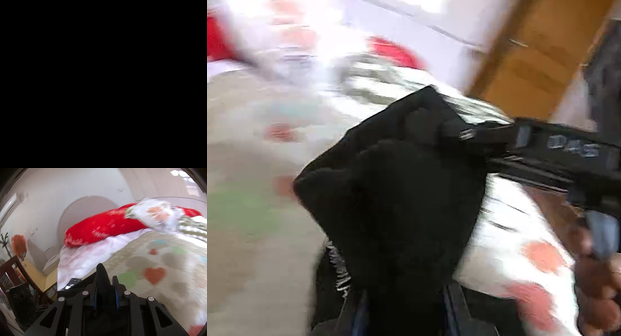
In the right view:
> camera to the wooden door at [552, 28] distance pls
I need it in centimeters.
265.1 cm
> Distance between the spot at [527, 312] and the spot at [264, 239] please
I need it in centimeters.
30.5 cm
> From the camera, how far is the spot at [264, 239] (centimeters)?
29.6 cm
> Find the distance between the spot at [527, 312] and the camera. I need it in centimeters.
37.0 cm
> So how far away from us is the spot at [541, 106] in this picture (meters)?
3.031 m
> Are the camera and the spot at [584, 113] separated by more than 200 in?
nope
